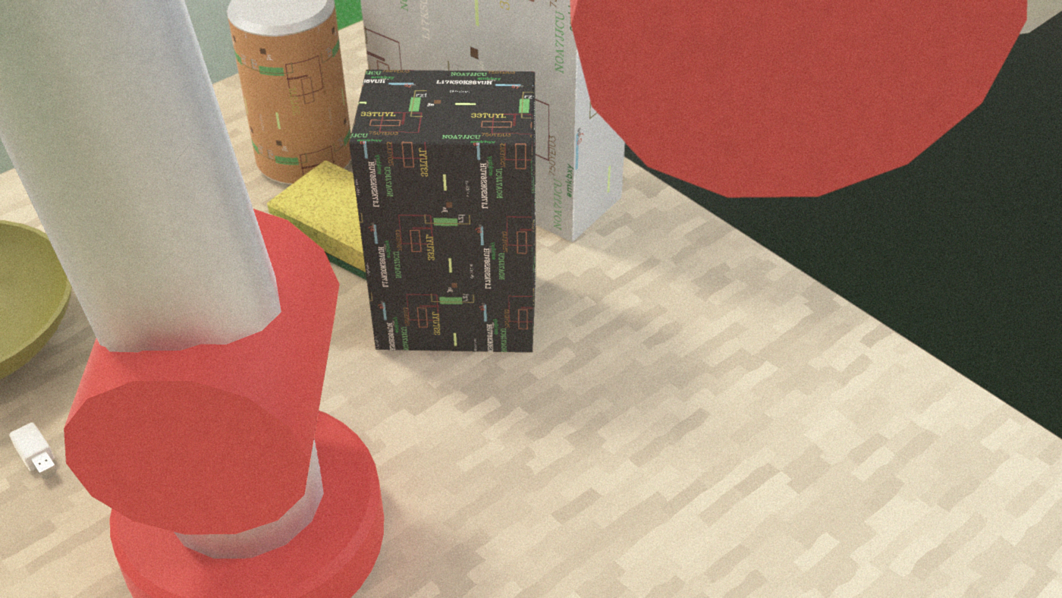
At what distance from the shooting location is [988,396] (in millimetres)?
703

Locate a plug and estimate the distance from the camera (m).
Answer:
(34, 450), 0.663 m

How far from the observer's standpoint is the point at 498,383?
712 millimetres

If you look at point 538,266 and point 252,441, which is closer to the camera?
point 252,441

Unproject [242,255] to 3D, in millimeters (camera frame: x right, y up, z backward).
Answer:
(-112, 17, -490)

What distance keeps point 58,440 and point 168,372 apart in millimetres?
237

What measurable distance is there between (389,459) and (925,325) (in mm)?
567

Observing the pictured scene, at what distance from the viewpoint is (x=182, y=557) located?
585 millimetres

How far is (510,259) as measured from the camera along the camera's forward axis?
0.68 meters

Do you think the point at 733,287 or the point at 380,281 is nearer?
the point at 380,281

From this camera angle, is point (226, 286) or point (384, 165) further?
point (384, 165)

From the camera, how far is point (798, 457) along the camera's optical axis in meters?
0.67

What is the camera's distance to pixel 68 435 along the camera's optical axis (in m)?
0.50

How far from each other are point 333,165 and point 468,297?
173 mm

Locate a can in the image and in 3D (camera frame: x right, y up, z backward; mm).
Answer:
(291, 84), at (-149, 133, -786)

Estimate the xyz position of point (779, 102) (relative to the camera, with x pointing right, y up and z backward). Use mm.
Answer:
(57, 45, -289)

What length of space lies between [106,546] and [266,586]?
0.361 feet

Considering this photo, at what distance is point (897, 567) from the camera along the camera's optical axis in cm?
62.1

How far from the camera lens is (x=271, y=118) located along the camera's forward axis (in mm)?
804
